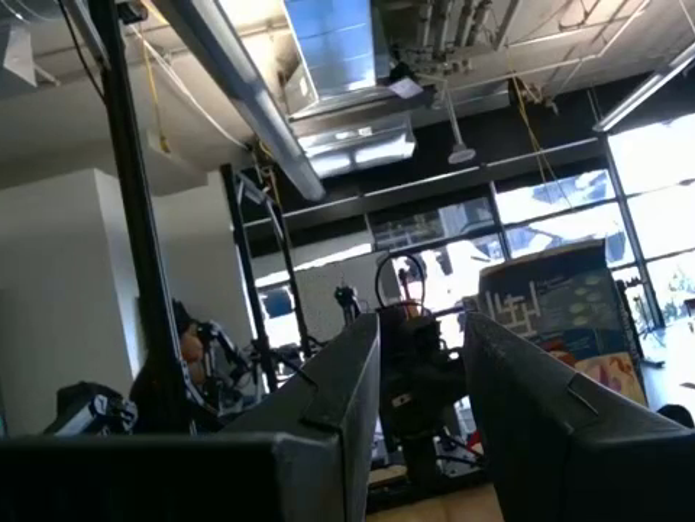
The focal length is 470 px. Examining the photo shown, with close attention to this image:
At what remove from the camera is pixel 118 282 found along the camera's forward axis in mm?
3136

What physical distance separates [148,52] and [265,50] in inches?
24.52

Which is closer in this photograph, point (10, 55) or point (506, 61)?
point (10, 55)

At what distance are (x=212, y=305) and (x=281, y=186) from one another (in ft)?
4.416

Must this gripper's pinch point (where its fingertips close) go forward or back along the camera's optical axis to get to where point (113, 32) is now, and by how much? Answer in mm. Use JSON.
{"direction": "forward", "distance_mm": 600}

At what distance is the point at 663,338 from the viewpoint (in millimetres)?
3698

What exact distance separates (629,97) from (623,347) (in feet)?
13.134

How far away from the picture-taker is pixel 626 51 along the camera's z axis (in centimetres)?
347.8

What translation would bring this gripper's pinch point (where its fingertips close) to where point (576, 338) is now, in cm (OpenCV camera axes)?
(29.8, 8.9, 51.6)

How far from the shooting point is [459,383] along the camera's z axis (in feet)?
1.785

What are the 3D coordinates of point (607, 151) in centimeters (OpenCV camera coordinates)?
(230.1, -96.8, 395.1)

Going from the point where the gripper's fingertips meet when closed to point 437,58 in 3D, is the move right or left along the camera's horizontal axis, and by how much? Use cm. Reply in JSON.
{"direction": "right", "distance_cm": 53.9}

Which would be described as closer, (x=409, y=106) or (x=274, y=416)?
(x=274, y=416)

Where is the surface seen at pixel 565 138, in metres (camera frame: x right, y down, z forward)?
(1.928, -1.082, 3.986)

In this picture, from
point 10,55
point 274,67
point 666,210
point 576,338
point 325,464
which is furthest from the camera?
point 666,210

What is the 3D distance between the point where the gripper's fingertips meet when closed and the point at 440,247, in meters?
4.111

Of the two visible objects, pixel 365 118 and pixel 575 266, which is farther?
pixel 365 118

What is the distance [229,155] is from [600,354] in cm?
344.1

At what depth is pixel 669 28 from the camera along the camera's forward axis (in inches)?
129.90

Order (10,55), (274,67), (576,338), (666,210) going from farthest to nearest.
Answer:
(666,210)
(274,67)
(10,55)
(576,338)

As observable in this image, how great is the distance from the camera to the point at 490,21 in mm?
2739

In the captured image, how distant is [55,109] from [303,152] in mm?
1416

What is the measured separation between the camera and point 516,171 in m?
4.096

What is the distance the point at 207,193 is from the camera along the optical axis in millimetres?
3601

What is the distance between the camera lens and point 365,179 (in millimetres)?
4252

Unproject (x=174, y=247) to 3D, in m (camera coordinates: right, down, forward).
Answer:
(-1.255, -0.100, 3.558)
